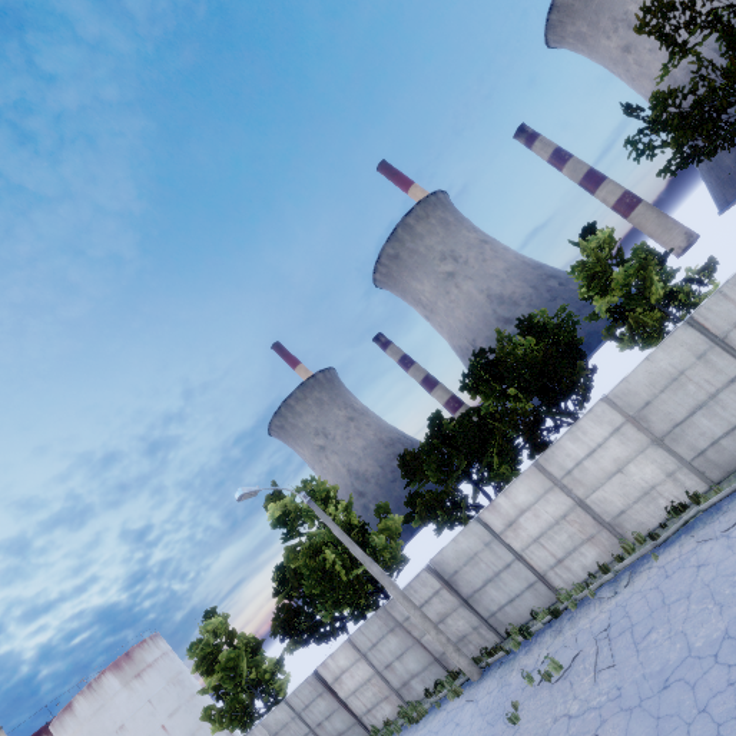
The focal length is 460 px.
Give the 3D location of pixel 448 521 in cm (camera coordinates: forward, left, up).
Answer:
(1870, -336, -650)

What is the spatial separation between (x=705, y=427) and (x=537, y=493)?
4.95 meters

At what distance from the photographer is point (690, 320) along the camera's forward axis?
39.6ft

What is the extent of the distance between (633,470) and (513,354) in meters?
6.63

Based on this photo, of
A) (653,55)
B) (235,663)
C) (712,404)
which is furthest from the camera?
(653,55)

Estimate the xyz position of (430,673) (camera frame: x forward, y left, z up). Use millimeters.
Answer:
(17449, -2470, -12220)

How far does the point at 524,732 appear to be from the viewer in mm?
10565

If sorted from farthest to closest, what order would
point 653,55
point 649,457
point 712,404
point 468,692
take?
point 653,55 → point 468,692 → point 649,457 → point 712,404

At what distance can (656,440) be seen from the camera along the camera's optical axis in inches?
507

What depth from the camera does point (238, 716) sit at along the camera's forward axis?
23929mm

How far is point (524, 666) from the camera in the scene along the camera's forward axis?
13.1 meters

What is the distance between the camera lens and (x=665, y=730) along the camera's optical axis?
750 centimetres

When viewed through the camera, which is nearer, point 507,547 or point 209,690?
point 507,547

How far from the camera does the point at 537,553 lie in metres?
14.9

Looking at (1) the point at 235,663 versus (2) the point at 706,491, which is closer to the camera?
(2) the point at 706,491

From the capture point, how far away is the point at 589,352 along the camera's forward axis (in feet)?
248

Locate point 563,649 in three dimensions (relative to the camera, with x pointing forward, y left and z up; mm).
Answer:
(12207, -5409, -7845)

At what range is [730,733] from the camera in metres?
6.54

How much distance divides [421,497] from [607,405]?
874 centimetres

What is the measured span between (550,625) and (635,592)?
350 cm

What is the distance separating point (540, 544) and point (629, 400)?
553 centimetres

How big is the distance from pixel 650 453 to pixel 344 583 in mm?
13064
